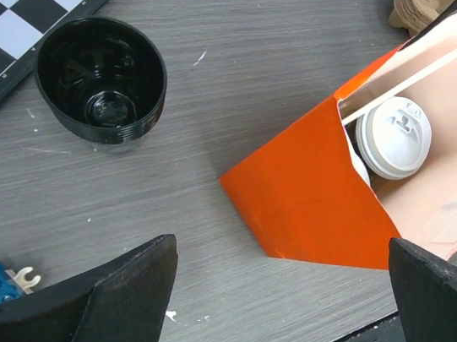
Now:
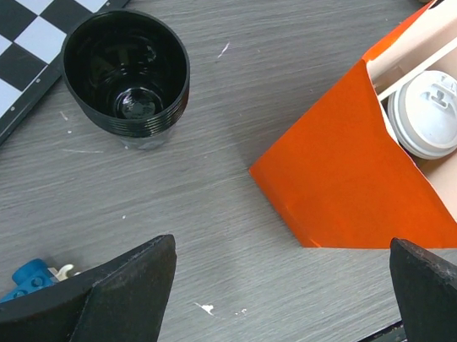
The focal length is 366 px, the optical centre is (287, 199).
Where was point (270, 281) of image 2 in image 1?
[234, 289]
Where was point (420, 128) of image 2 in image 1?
[384, 151]
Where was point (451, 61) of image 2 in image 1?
[417, 89]
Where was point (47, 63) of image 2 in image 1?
[16, 59]
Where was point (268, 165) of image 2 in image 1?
[238, 176]
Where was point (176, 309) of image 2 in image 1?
hidden
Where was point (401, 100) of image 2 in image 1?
[369, 123]
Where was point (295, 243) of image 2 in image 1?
[260, 253]
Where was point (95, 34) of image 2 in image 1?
[72, 37]
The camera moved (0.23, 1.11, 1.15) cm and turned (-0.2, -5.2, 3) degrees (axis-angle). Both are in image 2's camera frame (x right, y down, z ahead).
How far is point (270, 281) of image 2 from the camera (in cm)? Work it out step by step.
In image 1: (234, 289)
Lens distortion: small
Without the rotation = (234, 289) rotated by (0.2, 5.2, -3) degrees = (272, 289)
Parallax in y = 289 - 281 = 8 px, too small to triangulate
Depth by eye ≈ 40.6 cm
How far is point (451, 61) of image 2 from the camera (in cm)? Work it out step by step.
In image 1: (417, 89)
Lens distortion: small
Without the rotation = (417, 89) rotated by (0.2, 5.2, -3) degrees = (450, 76)
Parallax in y = 76 - 61 = 15 px
Pixels from centre = 76 - 199 = -123 px
Depth = (focal length × move down - pixels from centre × move ahead) / parallax = (366 × 1.11 - (-123) × 1.15) / 15 = (406.26 - (-141.45)) / 15 = 547.71 / 15 = 36.5 cm
